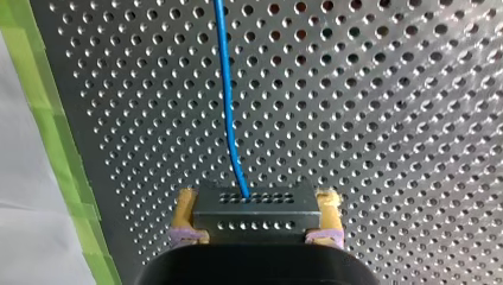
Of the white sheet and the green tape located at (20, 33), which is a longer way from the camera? white sheet
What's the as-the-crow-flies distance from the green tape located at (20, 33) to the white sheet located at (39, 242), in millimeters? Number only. 305
